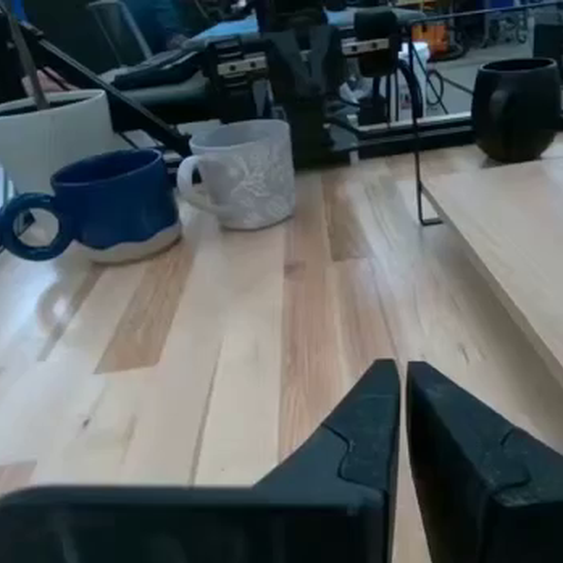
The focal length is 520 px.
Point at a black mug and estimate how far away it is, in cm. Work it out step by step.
Pixel: (517, 95)
Opposite edges: (471, 110), (560, 110)
Size in the image = 560 − 471 = 89 px
Actual size ≈ 9.9 cm
Distance = focal length × actual size / size in the image = 520 × 9.9 / 89 = 57.8 cm
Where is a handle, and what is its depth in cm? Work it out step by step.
Pixel: (26, 202)
Opposite edges: (13, 198), (51, 258)
Size in the image = √((51 − 13)² + (258 − 198)²) = 71 px
Actual size ≈ 6.6 cm
Distance = focal length × actual size / size in the image = 520 × 6.6 / 71 = 48.3 cm
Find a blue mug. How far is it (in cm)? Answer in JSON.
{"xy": [112, 204], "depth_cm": 50.5}
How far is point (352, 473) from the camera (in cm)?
6.1
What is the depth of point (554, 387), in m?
0.310
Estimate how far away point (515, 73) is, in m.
0.562
